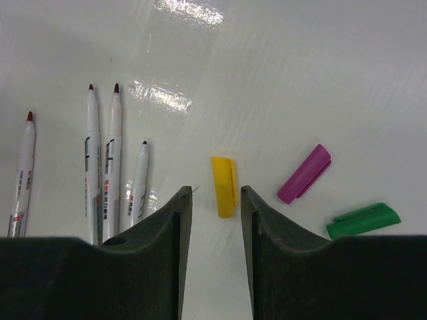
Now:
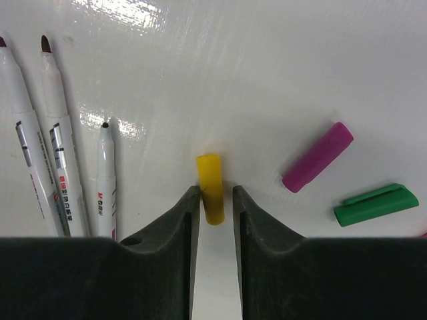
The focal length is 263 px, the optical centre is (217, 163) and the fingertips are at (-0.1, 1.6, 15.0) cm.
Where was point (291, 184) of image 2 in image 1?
[285, 195]
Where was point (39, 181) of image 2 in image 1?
[90, 184]
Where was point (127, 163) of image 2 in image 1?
[157, 174]
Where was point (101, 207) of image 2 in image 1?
[131, 209]
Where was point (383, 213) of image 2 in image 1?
[369, 228]
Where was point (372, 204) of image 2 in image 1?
[358, 219]
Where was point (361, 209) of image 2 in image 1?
[349, 223]
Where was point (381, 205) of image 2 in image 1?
[367, 220]
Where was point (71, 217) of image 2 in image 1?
[106, 216]
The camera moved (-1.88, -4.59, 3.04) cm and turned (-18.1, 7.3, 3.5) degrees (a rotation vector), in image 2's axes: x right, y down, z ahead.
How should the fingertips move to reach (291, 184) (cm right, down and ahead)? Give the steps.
In image 1: (285, 195)
Lens distortion: small
Without the rotation = (285, 195) rotated by (18.1, -7.3, -3.5) degrees = (250, 108)
Disparity in y = 108 - 184 = -76 px
Pixels from centre = 108 - 163 = -55 px
Depth = (focal length * move down - pixels from centre * move ahead) / disparity = (263 * (-4.59) - (-55) * 3.04) / (-76) = (-1207.17 - (-167.2)) / (-76) = -1039.97 / (-76) = 13.7 cm
Right of the camera = (x - centre x) * depth / focal length = (291 - 217) * 13.7 / 263 = 3.9 cm
Down from the camera = (y - centre y) * depth / focal length = (184 - 163) * 13.7 / 263 = 1.1 cm
From the fingertips = (right, down, depth) - fingertips = (3.9, 1.1, 13.7) - (-0.1, 1.6, 15.0) = (4.0, -0.5, -1.3) cm
Would the fingertips close on that exact spot? maybe
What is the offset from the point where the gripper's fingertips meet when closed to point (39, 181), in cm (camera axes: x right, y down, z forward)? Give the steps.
In image 1: (90, 184)
Lens distortion: small
Without the rotation = (90, 184) rotated by (18.1, -7.3, -3.5) degrees = (41, 108)
Disparity in y = 108 - 181 = -73 px
Pixels from centre = 108 - 163 = -55 px
Depth = (focal length * move down - pixels from centre * move ahead) / disparity = (263 * (-4.59) - (-55) * 3.04) / (-73) = (-1207.17 - (-167.2)) / (-73) = -1039.97 / (-73) = 14.2 cm
Right of the camera ≈ -9.8 cm
Down from the camera ≈ 1.0 cm
From the fingertips = (right, down, depth) - fingertips = (-9.8, 1.0, 14.2) - (-0.1, 1.6, 15.0) = (-9.7, -0.6, -0.8) cm
Would the fingertips close on that exact spot? no
